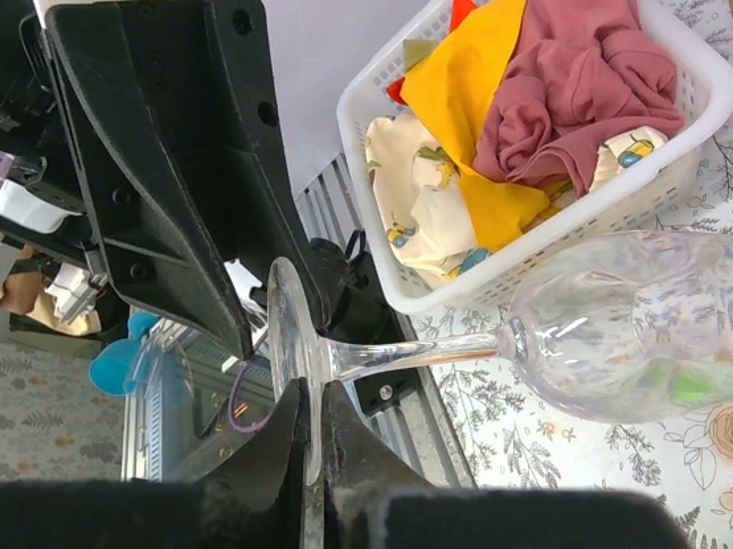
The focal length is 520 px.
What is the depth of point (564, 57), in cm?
38.3
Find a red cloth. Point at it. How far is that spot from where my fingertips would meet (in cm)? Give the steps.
Where the fingertips would meet: pixel (317, 388), depth ≈ 14.9 cm
Red cloth: pixel (586, 80), depth ≈ 36.2 cm
Ahead = object depth - fingertip depth = 36.2 - 14.9 = 21.3 cm
Right of the fingertips ≈ 18.9 cm
Down from the fingertips ≈ -19.1 cm
Straight-line distance = √(ahead² + right² + down²) = √(21.3² + 18.9² + (-19.1)²) = 34.3 cm
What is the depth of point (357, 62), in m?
0.66
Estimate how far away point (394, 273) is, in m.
0.44
